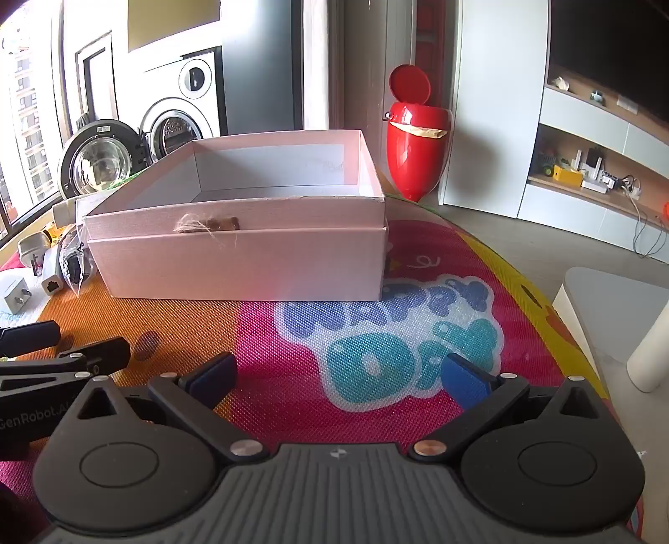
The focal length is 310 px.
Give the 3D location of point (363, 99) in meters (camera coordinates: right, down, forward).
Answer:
(0.102, -0.786, 1.175)

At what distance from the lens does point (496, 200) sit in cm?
146.0

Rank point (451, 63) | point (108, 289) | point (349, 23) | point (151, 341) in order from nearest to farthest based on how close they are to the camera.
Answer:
point (151, 341)
point (108, 289)
point (349, 23)
point (451, 63)

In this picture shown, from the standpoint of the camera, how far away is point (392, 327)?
170mm

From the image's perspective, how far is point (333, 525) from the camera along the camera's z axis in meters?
0.035

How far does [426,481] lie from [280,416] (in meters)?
0.098

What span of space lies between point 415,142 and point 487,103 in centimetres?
57.7

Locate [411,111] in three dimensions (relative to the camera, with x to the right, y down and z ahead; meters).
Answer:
(0.260, -0.616, 0.982)

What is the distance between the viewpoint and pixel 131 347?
15.5cm

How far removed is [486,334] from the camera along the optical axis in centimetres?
16.2

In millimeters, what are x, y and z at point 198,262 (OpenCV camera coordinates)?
(-83, -12, 170)

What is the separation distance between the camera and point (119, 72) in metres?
1.061

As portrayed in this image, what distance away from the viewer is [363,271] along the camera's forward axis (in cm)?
17.4

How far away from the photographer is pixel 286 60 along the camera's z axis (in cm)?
92.9

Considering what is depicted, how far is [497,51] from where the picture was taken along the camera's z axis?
1006 millimetres

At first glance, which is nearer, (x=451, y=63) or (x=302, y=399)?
(x=302, y=399)

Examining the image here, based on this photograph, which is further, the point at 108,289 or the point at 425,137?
the point at 425,137

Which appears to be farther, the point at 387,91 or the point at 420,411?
the point at 387,91

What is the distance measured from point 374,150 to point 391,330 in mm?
1295

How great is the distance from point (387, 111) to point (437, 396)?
132.1 centimetres

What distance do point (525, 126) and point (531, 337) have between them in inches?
59.53

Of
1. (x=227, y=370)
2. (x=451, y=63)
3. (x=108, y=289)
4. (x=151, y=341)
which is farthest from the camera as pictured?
(x=451, y=63)

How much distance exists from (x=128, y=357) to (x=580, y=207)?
1904mm
